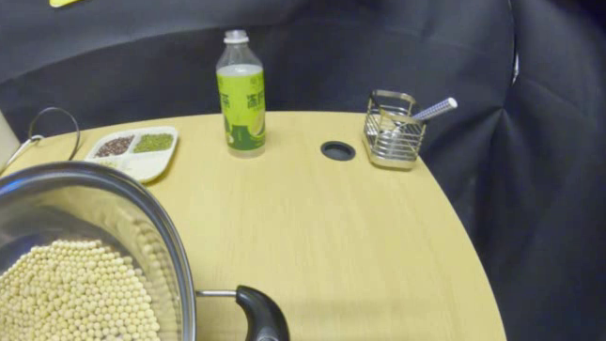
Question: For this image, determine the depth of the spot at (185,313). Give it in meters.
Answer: Approximately 0.105 m

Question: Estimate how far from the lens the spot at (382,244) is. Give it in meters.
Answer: Approximately 0.335 m

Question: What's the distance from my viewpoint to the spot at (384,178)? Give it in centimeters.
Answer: Approximately 44.5 cm

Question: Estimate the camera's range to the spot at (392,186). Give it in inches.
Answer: Approximately 16.9 in

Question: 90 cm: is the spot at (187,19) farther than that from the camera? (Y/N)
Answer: N

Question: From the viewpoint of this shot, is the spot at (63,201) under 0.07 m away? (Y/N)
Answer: N

